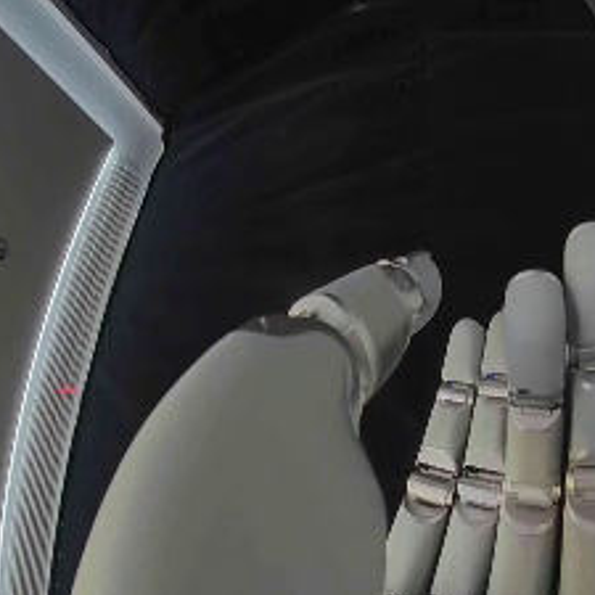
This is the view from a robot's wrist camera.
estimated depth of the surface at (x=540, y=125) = 2.1 feet.
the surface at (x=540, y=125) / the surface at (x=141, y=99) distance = 6.1 feet.
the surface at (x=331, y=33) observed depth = 4.0 feet.
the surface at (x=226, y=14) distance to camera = 4.5 feet.
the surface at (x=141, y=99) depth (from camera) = 5.9 feet.
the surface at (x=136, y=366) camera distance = 3.8 feet.
